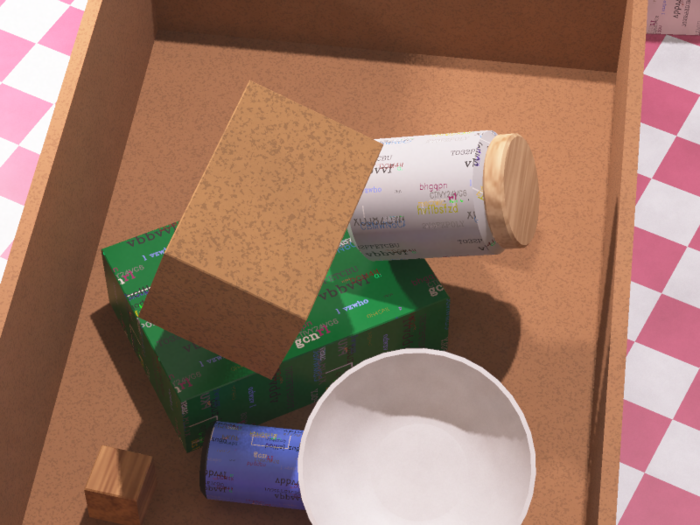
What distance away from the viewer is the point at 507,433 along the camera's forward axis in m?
1.314

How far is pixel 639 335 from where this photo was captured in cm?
147.7

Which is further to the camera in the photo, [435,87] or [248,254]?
[435,87]

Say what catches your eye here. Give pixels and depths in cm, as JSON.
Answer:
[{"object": "block", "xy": [121, 486], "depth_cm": 135.1}, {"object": "bowl", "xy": [416, 445], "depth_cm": 133.8}]

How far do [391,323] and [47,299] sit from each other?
0.780ft

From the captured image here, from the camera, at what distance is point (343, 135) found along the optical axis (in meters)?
1.296

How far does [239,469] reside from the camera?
134.7cm

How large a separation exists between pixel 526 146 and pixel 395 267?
0.426 feet

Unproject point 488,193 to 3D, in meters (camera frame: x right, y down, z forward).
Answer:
(0.092, -0.046, 1.343)

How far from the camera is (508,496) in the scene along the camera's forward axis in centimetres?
130.7

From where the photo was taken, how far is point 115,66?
5.001ft

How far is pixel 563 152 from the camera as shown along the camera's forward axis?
1.585 meters

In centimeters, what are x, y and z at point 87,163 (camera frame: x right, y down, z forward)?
(-19.0, -7.2, 146.0)

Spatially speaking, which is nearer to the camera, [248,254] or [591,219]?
[248,254]

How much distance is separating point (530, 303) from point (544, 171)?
131 millimetres

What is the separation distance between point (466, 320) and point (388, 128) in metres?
0.199

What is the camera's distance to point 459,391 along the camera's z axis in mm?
1327

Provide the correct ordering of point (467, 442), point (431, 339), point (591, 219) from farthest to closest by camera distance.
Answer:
point (591, 219) → point (431, 339) → point (467, 442)
